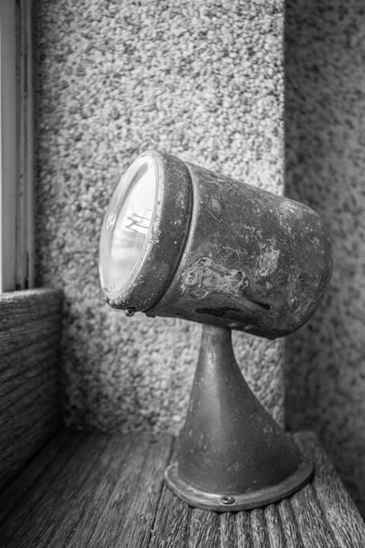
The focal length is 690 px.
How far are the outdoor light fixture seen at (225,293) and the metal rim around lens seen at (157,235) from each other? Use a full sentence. Measured point to point, the outdoor light fixture seen at (225,293) and the metal rim around lens seen at (157,235) are 9.0 centimeters apart.
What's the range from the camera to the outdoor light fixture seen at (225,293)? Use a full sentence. The depth of the outdoor light fixture seen at (225,293) is 65.5 centimeters.
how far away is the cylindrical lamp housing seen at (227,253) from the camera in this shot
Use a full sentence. From the viewpoint of this photo, the cylindrical lamp housing seen at (227,253) is 64.2 centimeters away.
